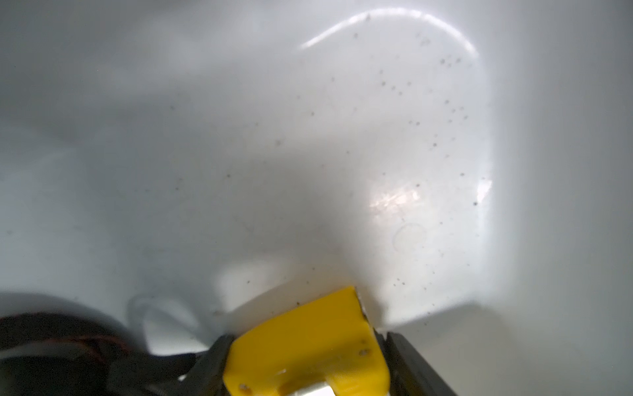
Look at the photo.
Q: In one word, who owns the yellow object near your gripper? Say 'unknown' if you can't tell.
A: Unknown
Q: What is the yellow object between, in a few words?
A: Your black gripper fingers
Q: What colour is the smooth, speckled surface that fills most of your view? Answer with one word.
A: White
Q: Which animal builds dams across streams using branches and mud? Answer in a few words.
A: The beaver
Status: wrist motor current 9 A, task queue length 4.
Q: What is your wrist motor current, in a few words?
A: 9 A
Q: How much farther off is the point at (440, 319) than the point at (478, 155)? A rough figure will do. Reply in plain English.
A: Something like 3 cm.
